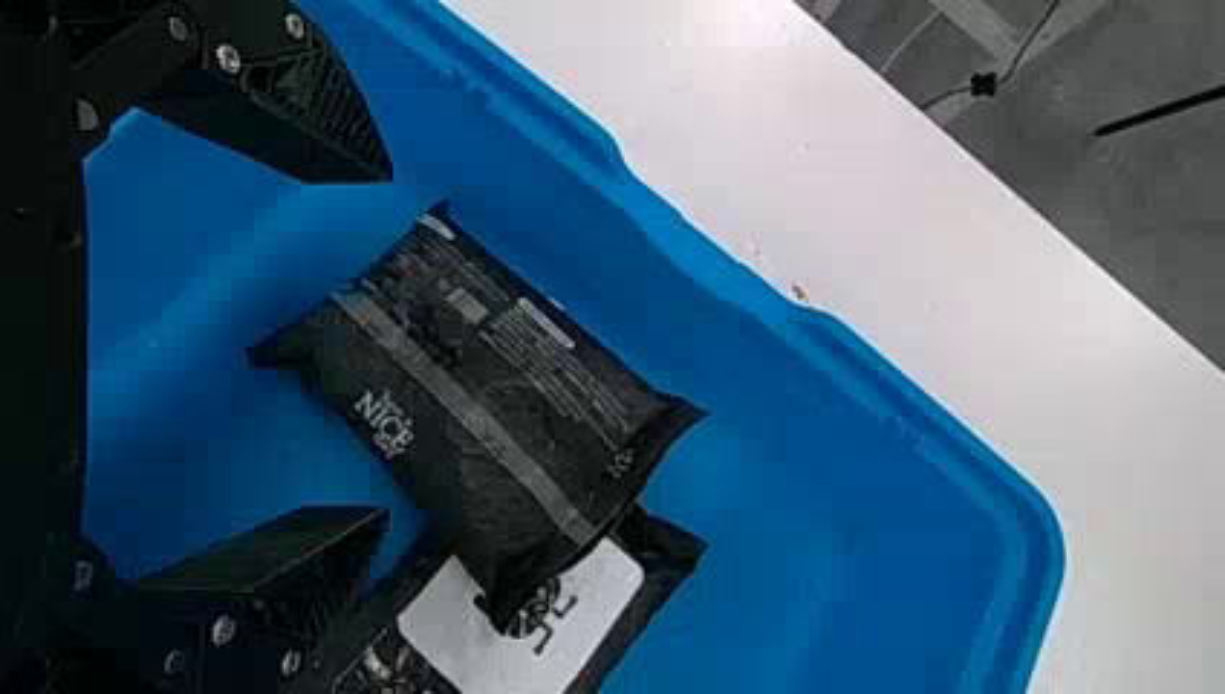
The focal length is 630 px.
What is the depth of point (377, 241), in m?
0.242
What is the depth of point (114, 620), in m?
0.089
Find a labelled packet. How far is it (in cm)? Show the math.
Position in the image: (521, 432)
Edges: (369, 269), (606, 529)
Span in the image = sqrt((606 - 369)**2 + (529 - 269)**2) = 352 px
Physical span ~ 11.4 cm
Depth = focal length * physical span / span in the image = 630 * 11.4 / 352 = 20.4 cm
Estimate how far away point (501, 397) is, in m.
0.198
